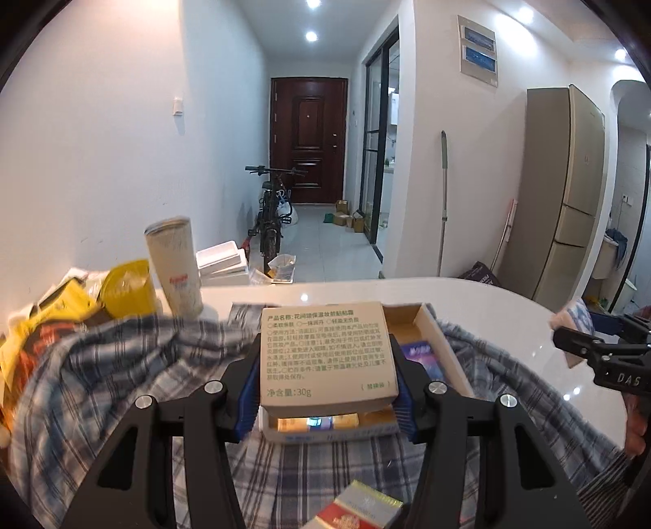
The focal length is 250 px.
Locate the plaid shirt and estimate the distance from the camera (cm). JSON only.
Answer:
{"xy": [122, 366], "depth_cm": 23.9}

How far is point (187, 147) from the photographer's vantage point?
3.548ft

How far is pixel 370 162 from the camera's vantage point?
2581 millimetres

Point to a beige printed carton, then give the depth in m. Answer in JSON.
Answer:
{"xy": [326, 354], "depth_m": 0.091}

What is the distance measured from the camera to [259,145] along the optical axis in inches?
112.32

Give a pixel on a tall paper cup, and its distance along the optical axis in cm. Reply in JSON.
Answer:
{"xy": [175, 267], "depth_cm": 34.9}

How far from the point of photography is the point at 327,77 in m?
3.05

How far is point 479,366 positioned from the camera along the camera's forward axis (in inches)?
11.34

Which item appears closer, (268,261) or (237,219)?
(268,261)

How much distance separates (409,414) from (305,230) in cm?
301.6

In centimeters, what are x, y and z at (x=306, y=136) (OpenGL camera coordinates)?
(-30.2, 218.2, -353.6)

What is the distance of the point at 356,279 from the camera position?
6.708 ft

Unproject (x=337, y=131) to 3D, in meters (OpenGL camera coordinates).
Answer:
(0.202, 2.279, -3.514)

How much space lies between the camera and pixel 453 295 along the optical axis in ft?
1.65

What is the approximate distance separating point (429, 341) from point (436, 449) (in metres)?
0.33

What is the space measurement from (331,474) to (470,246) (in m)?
1.78

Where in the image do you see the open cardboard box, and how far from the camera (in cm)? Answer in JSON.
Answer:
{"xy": [442, 338], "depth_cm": 31.3}

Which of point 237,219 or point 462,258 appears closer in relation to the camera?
point 462,258

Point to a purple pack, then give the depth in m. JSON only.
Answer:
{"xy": [421, 352], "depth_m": 0.316}

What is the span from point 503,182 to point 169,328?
197.2cm

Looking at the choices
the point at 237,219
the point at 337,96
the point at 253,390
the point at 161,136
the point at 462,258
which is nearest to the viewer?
the point at 253,390

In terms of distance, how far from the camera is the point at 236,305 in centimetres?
44.3
